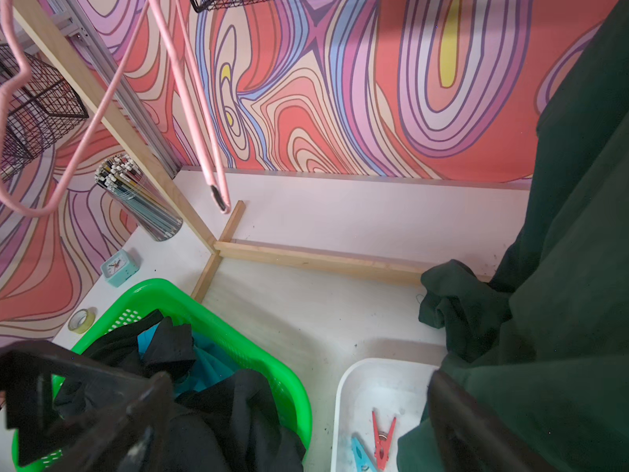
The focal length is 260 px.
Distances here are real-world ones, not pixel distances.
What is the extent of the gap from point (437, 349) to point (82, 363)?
42.1 centimetres

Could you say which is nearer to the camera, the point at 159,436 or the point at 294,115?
the point at 159,436

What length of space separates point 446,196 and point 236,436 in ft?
1.77

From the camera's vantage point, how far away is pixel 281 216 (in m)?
0.61

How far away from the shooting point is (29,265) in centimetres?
52.5

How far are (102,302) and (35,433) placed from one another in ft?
1.62

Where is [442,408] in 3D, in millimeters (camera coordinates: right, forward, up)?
(39, 84, -49)

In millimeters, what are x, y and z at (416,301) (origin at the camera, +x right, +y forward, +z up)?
(168, 451, -102)

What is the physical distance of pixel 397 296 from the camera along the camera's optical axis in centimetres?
46.1

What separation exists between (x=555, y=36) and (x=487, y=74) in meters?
0.08

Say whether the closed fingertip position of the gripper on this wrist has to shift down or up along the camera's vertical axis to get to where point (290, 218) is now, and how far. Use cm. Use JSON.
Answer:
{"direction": "up", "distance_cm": 8.8}

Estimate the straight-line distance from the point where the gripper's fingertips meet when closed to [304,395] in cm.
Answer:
24.9

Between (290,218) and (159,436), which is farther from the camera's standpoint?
(290,218)

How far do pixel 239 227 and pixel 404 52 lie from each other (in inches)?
18.08

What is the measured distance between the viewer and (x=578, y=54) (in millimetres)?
408

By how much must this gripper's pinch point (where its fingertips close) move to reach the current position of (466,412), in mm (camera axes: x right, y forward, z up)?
(41, -22, 7)

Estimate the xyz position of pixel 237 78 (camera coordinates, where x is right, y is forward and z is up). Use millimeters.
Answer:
(-172, 573, 324)

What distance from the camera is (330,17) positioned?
450mm

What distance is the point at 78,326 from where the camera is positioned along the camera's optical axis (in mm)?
512

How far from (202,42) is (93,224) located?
485 mm

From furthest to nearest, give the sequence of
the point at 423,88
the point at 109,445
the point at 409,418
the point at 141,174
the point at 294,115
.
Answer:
the point at 294,115, the point at 141,174, the point at 423,88, the point at 409,418, the point at 109,445

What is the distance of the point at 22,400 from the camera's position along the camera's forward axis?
6.09 inches

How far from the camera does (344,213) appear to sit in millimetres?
587

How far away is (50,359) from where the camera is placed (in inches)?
6.23

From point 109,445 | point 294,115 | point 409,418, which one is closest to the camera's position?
point 109,445

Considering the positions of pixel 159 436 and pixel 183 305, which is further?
pixel 183 305

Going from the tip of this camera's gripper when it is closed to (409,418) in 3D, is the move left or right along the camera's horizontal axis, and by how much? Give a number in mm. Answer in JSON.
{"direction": "right", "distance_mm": 126}
